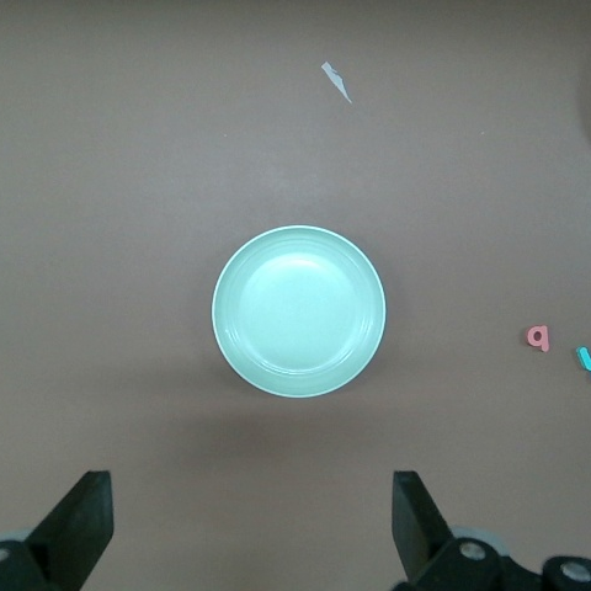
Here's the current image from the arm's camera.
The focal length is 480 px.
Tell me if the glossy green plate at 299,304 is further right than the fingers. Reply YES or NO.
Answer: YES.
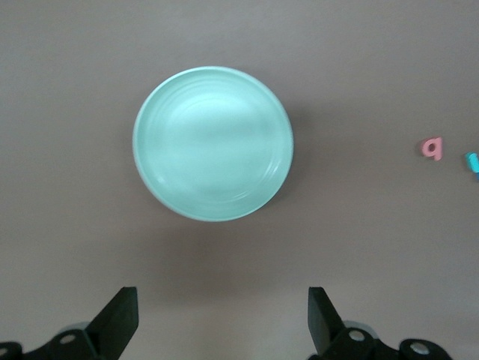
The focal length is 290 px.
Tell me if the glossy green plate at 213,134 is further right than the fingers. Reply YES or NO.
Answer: NO.
